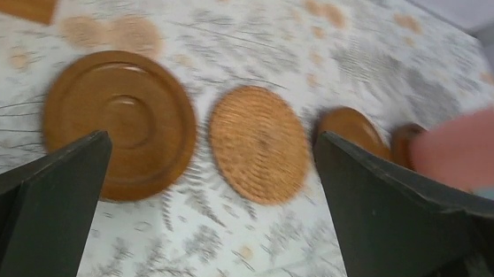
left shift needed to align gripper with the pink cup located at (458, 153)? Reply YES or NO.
NO.

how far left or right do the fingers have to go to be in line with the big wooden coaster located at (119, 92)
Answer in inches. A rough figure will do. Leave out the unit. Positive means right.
-3

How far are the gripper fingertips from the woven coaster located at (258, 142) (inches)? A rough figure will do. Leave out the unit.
6

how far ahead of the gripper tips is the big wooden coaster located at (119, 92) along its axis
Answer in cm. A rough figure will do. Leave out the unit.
8

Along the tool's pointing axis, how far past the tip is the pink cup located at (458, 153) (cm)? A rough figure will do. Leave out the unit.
10

